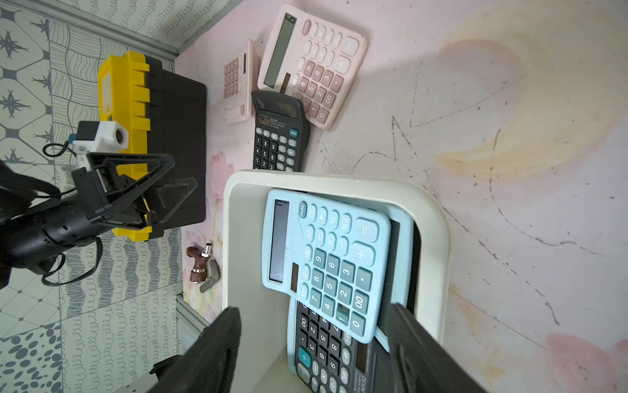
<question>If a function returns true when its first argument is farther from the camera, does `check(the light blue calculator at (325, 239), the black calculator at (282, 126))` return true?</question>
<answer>no</answer>
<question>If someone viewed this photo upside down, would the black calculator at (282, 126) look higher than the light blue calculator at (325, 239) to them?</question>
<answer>no</answer>
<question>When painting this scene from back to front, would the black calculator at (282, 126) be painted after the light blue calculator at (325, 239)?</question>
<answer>no</answer>
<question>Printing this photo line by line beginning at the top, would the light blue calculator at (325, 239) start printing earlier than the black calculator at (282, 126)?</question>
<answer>no</answer>
